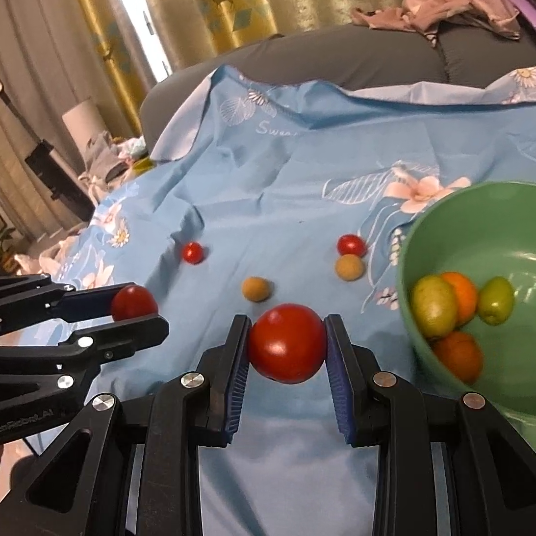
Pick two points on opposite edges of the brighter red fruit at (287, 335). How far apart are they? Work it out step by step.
Physical size ≈ 3.0 cm
Edge pixels: (287, 303), (287, 384)
Size in the image = 384 - 303 = 81 px
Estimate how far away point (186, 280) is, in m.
0.355
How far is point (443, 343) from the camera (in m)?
0.174
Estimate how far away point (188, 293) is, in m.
0.337
